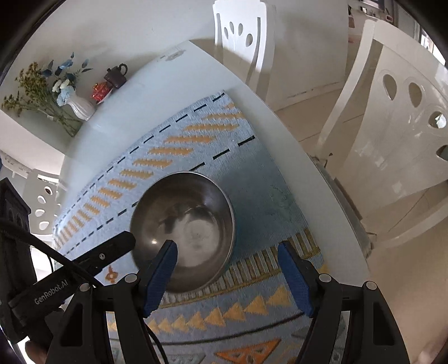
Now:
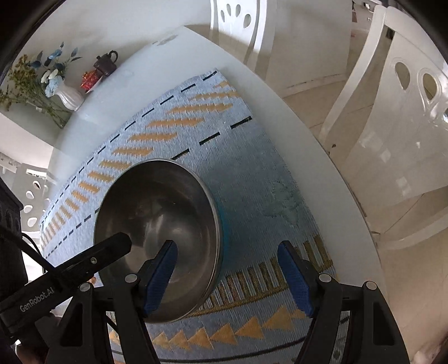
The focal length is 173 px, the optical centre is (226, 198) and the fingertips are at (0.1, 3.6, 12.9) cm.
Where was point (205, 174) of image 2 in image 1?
[219, 182]
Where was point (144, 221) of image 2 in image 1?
[171, 219]
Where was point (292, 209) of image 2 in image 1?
[286, 209]
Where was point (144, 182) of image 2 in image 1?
[172, 189]
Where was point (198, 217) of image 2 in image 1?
[216, 214]
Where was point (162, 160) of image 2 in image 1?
[188, 172]
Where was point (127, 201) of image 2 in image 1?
[158, 204]
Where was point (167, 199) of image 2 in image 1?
[191, 202]
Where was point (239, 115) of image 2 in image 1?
[244, 134]
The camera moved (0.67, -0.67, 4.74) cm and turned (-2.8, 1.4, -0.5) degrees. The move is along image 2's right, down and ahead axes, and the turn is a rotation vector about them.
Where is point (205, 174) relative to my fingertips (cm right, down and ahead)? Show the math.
Same point in image 1: (219, 182)
Lens distortion: small
Corrected for the turn = (219, 182) rotated by (2.8, -1.4, 0.5) degrees = (215, 173)
Parallax in x = 215 - 205 = 10 px
Pixels from centre = 215 - 226 = -11 px
Depth = (focal length · move right - pixels from centre · move ahead) / parallax = (173 · 0.67 - (-11) · 4.74) / 10 = (115.91 - (-52.14)) / 10 = 168.05 / 10 = 16.8 cm
Right of the camera = (x - centre x) · depth / focal length = (205 - 226) · 16.8 / 173 = -2.0 cm
Down from the camera = (y - centre y) · depth / focal length = (174 - 198) · 16.8 / 173 = -2.3 cm
From the fingertips = (right, down, depth) - fingertips = (-2.0, -2.3, 16.8) - (0.1, 3.6, 12.9) = (-2.1, -5.9, 3.9) cm
Would the fingertips close on that exact spot? no
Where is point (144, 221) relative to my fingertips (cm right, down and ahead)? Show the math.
Same point in image 1: (171, 219)
Lens distortion: too large to triangulate
Estimated depth ≈ 14.7 cm
Right of the camera ≈ -7.6 cm
Down from the camera ≈ 2.1 cm
From the fingertips = (right, down, depth) - fingertips = (-7.6, 2.1, 14.7) - (0.1, 3.6, 12.9) = (-7.7, -1.5, 1.8) cm
Would the fingertips close on that exact spot? no
